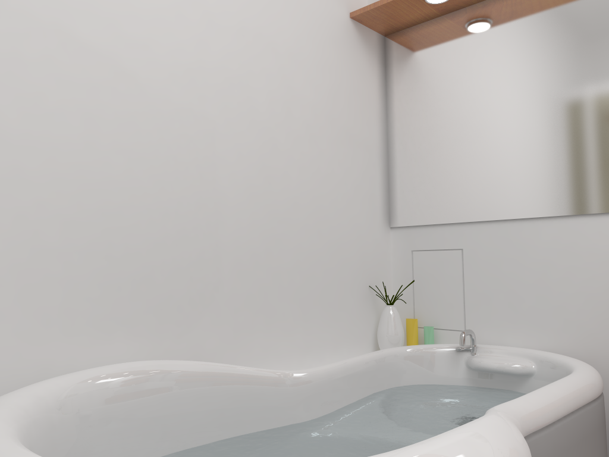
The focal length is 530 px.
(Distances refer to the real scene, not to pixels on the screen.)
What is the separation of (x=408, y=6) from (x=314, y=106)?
1.95 feet

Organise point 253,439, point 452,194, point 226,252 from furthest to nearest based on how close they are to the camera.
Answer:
point 452,194, point 226,252, point 253,439

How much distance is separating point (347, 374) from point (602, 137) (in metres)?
1.19

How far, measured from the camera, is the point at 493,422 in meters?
0.83

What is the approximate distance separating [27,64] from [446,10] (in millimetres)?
1643

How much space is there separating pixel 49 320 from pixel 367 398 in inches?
39.6

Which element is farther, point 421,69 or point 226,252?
point 421,69

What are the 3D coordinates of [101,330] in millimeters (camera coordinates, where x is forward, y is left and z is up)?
(1366, 525, -264)

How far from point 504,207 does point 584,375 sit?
745 mm

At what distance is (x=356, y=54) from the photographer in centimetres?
227

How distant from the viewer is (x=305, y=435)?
140cm

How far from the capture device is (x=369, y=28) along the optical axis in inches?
92.5

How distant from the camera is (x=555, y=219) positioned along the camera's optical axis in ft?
6.28

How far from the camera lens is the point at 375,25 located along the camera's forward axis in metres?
2.32

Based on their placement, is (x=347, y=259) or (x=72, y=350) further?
(x=347, y=259)

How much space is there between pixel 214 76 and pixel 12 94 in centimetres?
62

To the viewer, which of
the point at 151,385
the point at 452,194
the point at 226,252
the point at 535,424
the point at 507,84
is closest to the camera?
the point at 535,424

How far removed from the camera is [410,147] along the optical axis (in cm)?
232

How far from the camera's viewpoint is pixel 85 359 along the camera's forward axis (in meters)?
1.33

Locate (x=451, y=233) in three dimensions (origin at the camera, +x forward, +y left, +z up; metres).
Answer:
(2.19, -0.61, -0.02)

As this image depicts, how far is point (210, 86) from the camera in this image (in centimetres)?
167

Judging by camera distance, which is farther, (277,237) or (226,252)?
(277,237)

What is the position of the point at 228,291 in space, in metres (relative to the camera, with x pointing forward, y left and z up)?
(1.68, 0.24, -0.20)
